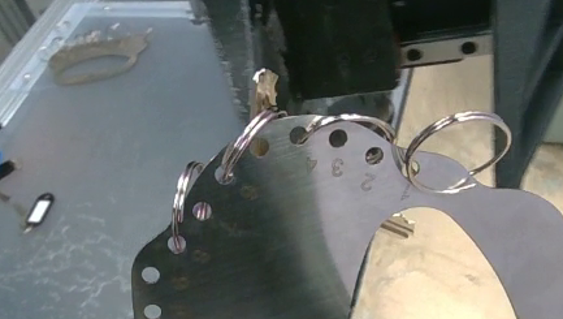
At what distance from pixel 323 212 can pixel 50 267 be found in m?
0.516

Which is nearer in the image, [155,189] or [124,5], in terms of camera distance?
[155,189]

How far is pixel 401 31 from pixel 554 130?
0.384m

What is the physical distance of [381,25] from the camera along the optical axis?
0.684 feet

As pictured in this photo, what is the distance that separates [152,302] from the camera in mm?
127

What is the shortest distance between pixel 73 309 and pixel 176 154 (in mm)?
206

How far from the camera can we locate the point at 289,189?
0.423ft

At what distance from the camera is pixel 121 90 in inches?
29.19

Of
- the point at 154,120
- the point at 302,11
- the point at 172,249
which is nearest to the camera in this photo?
the point at 172,249

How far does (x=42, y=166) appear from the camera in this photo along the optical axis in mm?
677

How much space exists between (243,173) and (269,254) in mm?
20

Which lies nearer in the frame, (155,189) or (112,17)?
(155,189)

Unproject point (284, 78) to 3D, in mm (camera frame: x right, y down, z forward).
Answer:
(1, -29, 210)

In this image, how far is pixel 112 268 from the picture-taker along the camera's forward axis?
21.86 inches

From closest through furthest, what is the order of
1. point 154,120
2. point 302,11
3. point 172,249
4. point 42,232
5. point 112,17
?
point 172,249 < point 302,11 < point 42,232 < point 154,120 < point 112,17

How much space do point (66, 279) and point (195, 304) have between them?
47.9 cm

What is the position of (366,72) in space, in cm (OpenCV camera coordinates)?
(3.2, -3.3, 22.3)

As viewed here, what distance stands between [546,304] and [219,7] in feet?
0.429

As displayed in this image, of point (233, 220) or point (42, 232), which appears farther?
point (42, 232)

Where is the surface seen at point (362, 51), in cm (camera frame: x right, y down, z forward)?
(3.0, -4.0, 21.7)

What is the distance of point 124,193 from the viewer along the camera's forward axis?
0.621 meters

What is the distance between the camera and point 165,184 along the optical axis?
0.616 metres

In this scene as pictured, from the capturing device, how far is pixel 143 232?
22.77 inches
